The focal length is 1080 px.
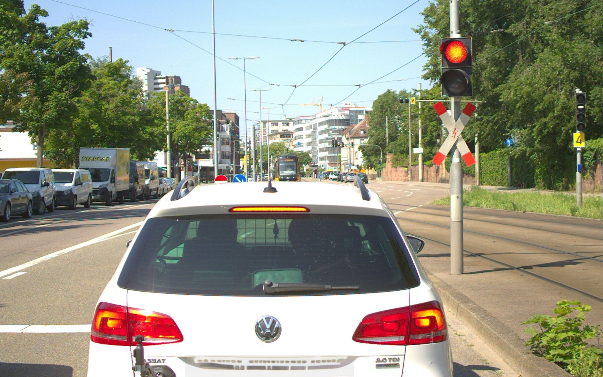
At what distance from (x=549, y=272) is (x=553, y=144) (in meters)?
40.9

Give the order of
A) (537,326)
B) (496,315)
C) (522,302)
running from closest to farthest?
(537,326) < (496,315) < (522,302)

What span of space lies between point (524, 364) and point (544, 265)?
7478 mm

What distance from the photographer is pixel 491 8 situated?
55657mm

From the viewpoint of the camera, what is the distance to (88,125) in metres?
64.6

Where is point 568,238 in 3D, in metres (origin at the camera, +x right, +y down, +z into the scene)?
(5.21, 1.04, 20.84)

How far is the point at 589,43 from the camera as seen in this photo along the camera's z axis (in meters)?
52.1

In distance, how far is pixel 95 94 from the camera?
6580 cm

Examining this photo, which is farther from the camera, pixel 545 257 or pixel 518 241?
pixel 518 241

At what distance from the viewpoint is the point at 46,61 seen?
5507 cm

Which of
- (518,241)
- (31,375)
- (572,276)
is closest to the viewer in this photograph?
(31,375)

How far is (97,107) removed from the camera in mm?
65285

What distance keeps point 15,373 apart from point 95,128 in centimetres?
5765

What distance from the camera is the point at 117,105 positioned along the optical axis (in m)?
64.0

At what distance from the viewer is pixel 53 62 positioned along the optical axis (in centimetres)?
5739

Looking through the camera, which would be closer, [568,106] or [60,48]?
[568,106]

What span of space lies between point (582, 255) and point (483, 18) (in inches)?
1607

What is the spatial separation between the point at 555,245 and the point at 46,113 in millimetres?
39500

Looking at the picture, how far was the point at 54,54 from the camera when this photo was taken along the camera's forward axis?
5585cm

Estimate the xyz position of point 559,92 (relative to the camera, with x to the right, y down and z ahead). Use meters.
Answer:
(12.60, -4.43, 52.23)

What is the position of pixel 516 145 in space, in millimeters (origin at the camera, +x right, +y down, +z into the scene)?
(13730, -2428, 68092)

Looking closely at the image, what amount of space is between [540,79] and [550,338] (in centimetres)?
4541

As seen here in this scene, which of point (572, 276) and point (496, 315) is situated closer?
point (496, 315)
